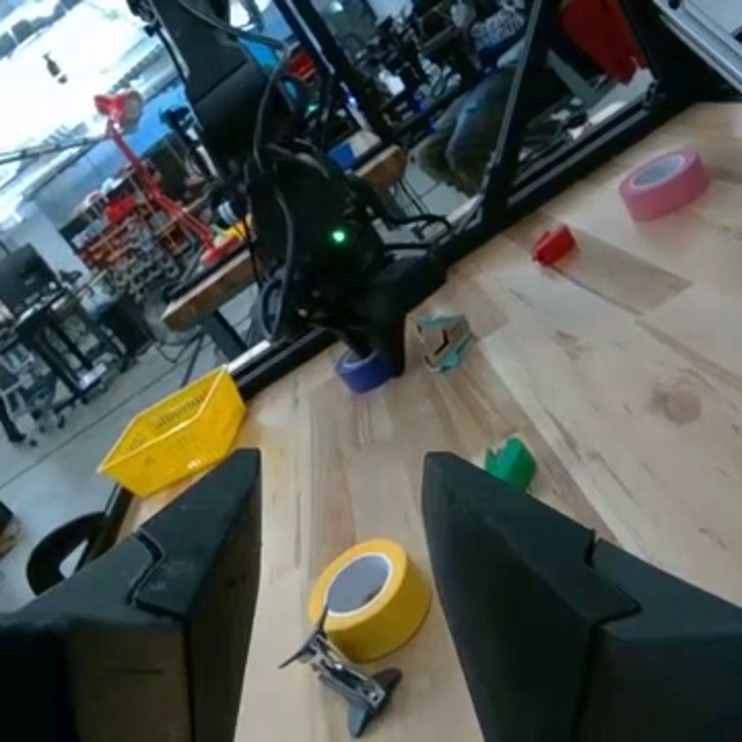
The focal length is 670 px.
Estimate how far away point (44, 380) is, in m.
4.424
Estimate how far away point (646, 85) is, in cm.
73.2
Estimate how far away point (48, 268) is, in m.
4.389
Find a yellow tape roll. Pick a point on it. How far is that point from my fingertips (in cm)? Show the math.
Where the fingertips would meet: pixel (353, 494), depth: about 11.0 cm
Yellow tape roll: pixel (372, 586), depth: about 35.0 cm
Ahead = object depth - fingertip depth = 35.0 - 11.0 = 24.0 cm
Right of the fingertips: about 3.2 cm
Down from the fingertips: about 9.0 cm
Straight-line distance = sqrt(ahead^2 + right^2 + down^2) = sqrt(24.0^2 + 3.2^2 + 9.0^2) = 25.8 cm
